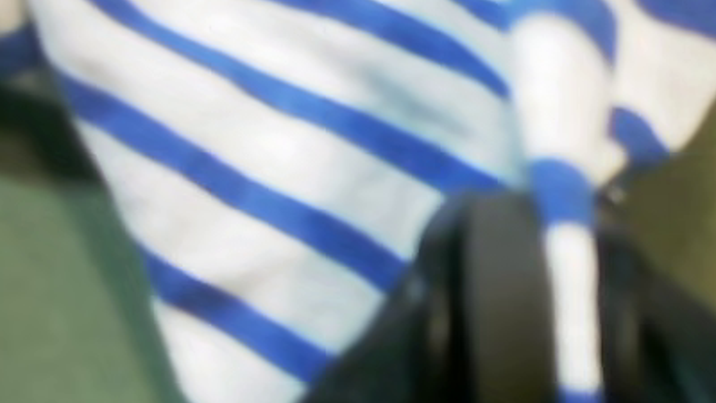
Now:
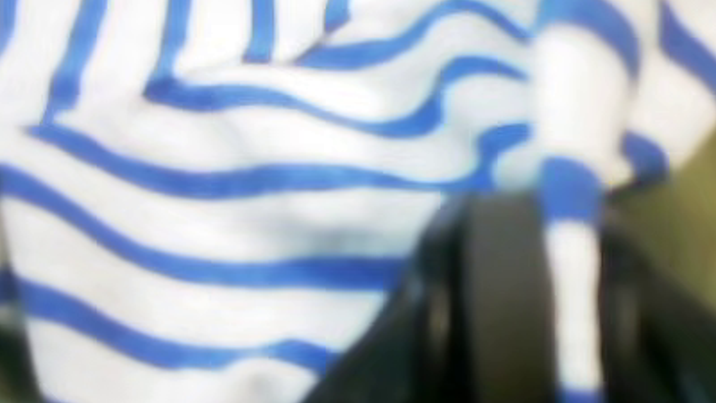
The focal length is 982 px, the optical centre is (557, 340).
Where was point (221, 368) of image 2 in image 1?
out of view
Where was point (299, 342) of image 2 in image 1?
out of view
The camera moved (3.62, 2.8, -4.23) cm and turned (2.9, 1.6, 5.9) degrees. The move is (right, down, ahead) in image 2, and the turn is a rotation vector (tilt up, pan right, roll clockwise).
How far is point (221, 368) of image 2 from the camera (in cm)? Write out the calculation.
Same point in image 1: out of view, so can't triangulate
Depth ≈ 16.3 cm
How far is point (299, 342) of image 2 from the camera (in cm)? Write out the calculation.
Same point in image 1: out of view, so can't triangulate
Depth ≈ 16.2 cm
